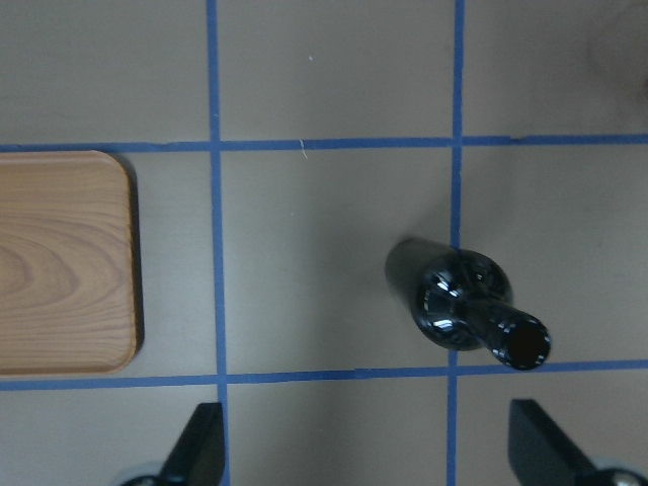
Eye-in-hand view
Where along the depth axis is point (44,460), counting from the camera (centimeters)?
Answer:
approximately 48.9cm
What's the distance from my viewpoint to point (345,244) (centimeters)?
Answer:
approximately 47.8cm
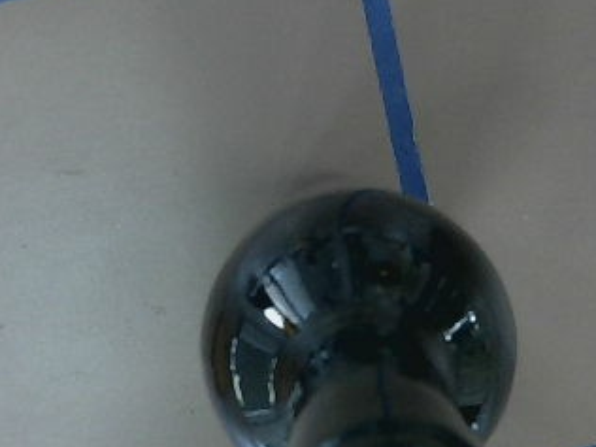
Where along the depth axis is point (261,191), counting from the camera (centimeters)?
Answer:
approximately 34.3cm
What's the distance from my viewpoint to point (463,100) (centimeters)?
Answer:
approximately 33.7cm
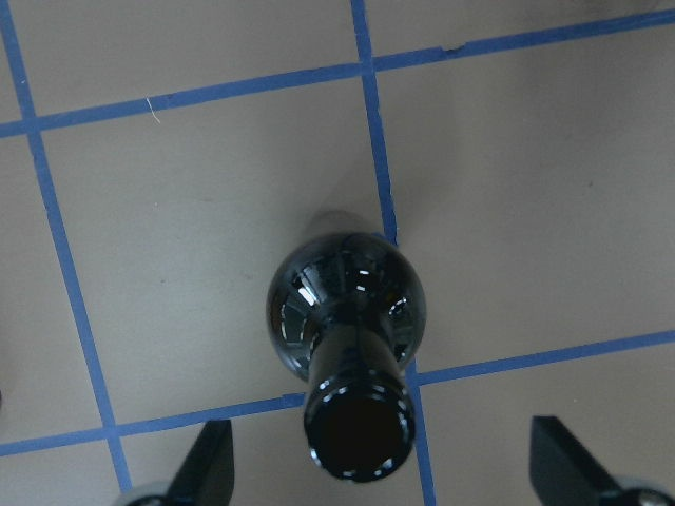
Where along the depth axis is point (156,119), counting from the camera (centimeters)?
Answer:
approximately 34.4cm
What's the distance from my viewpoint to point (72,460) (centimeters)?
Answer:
approximately 38.7cm
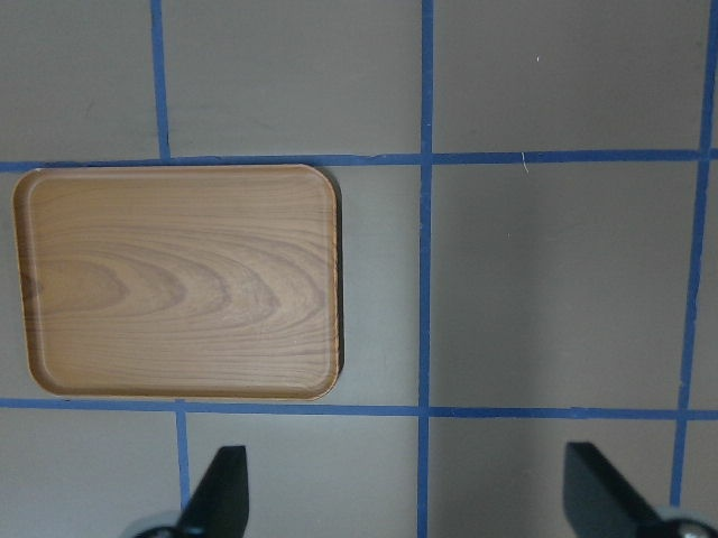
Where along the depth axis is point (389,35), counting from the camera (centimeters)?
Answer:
approximately 45.6cm
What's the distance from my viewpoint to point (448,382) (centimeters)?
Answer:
approximately 49.7cm
